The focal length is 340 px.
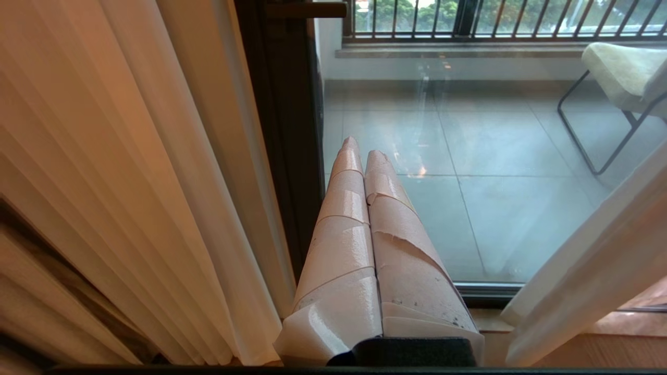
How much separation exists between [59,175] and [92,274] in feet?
0.851

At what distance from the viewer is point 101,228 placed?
0.561 metres

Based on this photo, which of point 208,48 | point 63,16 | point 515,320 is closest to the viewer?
point 63,16

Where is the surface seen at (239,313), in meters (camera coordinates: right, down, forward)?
(-0.213, 0.277, 0.779)

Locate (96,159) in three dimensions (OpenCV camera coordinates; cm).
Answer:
(-31.2, -4.5, 44.4)

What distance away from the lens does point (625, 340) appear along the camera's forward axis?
111.1 centimetres

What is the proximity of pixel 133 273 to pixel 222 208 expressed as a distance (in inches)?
10.36

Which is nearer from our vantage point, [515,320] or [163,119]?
[163,119]

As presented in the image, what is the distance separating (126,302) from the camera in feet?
2.380

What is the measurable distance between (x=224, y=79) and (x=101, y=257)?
0.412 meters

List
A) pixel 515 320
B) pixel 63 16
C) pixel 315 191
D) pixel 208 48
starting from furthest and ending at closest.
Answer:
pixel 515 320
pixel 315 191
pixel 208 48
pixel 63 16

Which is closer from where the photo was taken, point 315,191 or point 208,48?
point 208,48

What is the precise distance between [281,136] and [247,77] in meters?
0.136

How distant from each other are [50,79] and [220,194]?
245 mm

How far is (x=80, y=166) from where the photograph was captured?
460 mm

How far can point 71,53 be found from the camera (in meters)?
0.343

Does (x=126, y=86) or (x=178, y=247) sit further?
(x=178, y=247)

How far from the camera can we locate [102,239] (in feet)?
1.913

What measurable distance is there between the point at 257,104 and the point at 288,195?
0.237m

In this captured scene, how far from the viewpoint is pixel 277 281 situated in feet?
2.913

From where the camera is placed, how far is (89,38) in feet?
1.098

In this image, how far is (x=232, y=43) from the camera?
0.500m

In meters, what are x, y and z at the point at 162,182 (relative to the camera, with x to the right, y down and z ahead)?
(-0.236, -0.016, 0.468)
